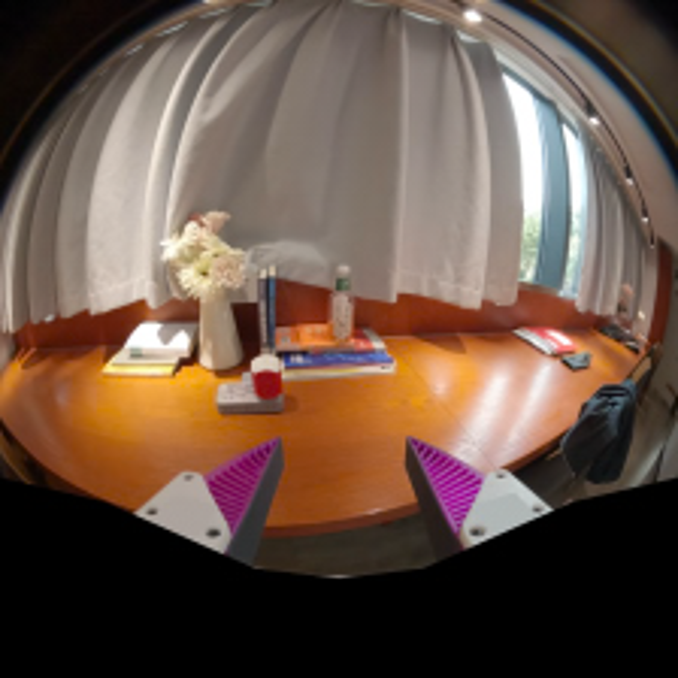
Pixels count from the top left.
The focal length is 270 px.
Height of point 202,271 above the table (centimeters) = 26.5
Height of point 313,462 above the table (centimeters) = 0.0
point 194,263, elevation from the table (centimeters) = 28.4
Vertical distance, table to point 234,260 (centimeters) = 28.1
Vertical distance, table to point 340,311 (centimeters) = 14.4
